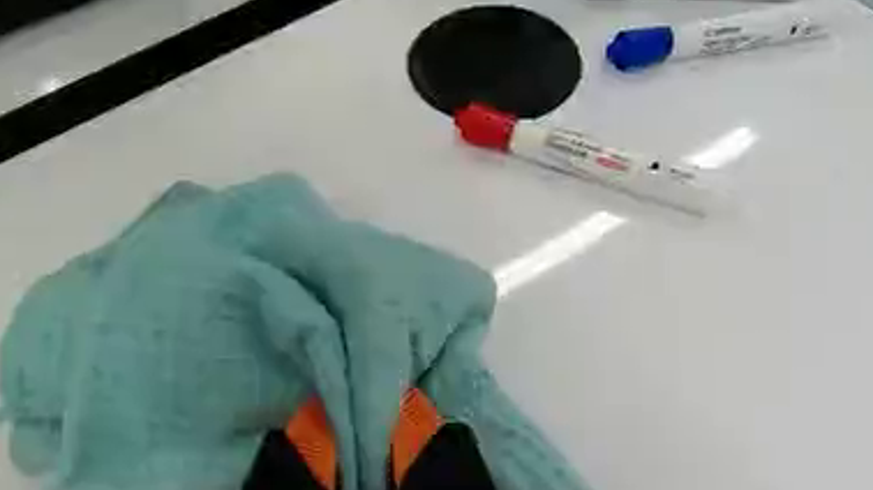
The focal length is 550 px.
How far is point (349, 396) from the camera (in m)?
0.15
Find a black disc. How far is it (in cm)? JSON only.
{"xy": [506, 58], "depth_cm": 29.1}
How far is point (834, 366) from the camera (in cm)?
20.8
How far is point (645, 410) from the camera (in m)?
0.21
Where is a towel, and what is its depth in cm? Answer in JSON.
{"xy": [248, 324], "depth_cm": 18.1}
